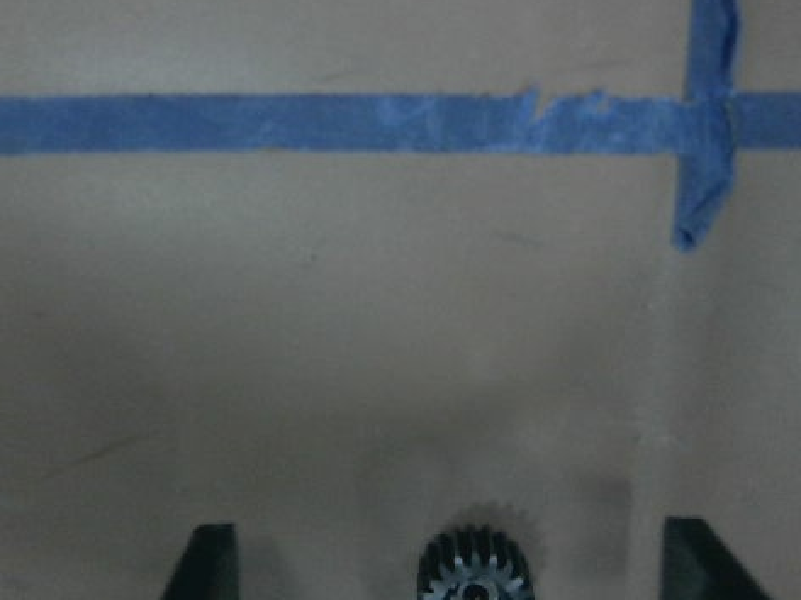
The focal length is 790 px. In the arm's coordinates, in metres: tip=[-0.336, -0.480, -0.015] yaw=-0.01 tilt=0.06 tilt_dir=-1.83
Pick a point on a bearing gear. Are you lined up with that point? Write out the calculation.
Bearing gear: at (476, 595)
Where the gripper would land: (445, 545)
Error right in the picture: about 0.005 m
Error up in the picture: about -0.005 m
Picture right, in the arm's axes = (cos(yaw), sin(yaw)) = (cos(-0.01), sin(-0.01)) = (1.000, -0.010)
Picture up, in the arm's axes = (-sin(yaw), cos(yaw)) = (0.010, 1.000)
Move = error right * picture right + error up * picture up = 0.005 * (1.000, -0.010) + (-0.005) * (0.010, 1.000) = (0.005, -0.005) m
Goal = tip + move = (-0.336, -0.480) + (0.005, -0.005) = (-0.331, -0.485) m
Length of the move = sqrt(0.005^2 + (-0.005)^2) = 0.007 m
Lined up (within 0.02 m)? 0.007 < 0.02, so yes
